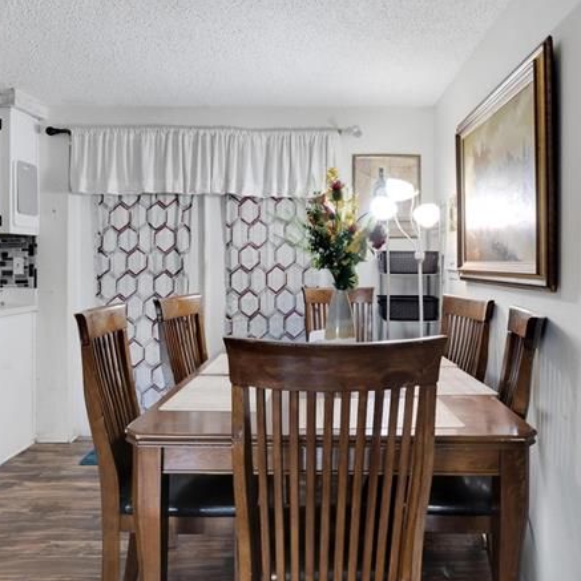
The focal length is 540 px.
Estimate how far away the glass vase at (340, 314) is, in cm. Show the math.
Endpoints: (340, 289), (340, 341)
Real span ≈ 21.4 cm
Span in pixels = 341 - 289 = 52 px
Distance from the camera = focal length × real span / span in pixels = 540 × 21.4 / 52 = 222.2 cm
